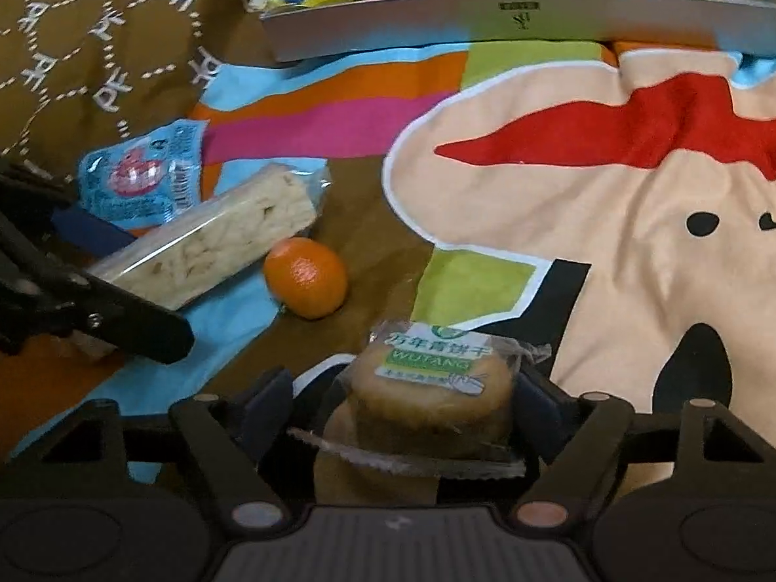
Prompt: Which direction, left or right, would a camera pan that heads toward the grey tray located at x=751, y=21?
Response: Right

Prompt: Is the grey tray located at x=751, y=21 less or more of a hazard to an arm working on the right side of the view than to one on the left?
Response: More

